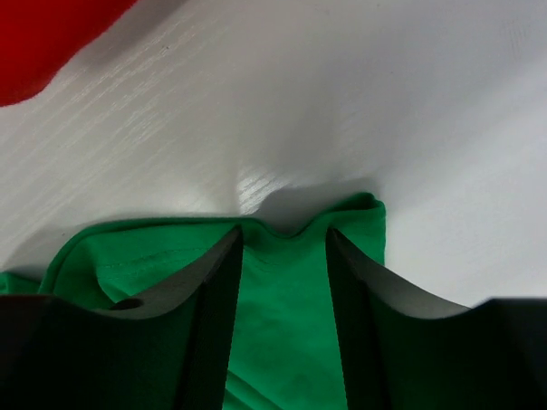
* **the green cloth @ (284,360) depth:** 0.200 m.
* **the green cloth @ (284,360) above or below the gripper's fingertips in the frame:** Below.
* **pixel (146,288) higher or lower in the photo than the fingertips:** Lower.
